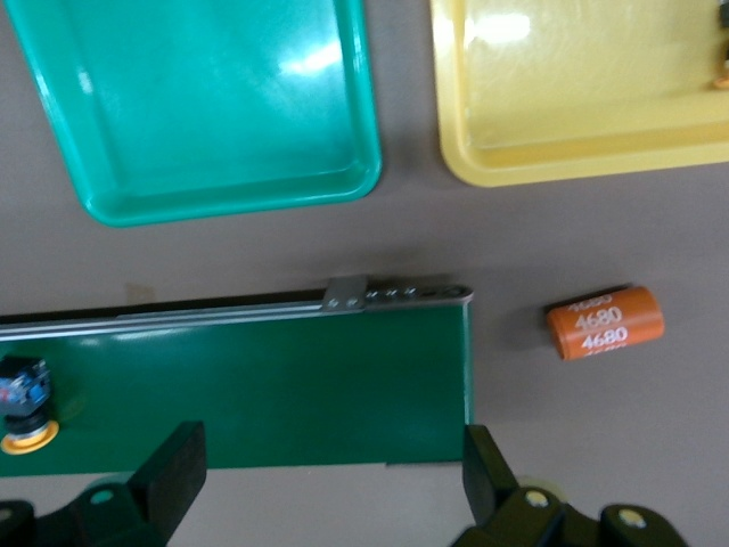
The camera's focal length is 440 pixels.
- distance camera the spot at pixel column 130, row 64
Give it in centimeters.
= 34.3
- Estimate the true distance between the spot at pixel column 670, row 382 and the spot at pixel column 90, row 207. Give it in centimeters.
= 54.7
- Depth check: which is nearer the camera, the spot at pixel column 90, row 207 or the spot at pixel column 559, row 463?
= spot at pixel column 90, row 207
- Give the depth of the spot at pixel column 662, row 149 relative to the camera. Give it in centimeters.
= 31.8
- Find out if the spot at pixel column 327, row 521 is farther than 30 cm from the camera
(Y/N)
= Y
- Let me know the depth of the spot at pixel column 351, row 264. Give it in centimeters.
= 39.4
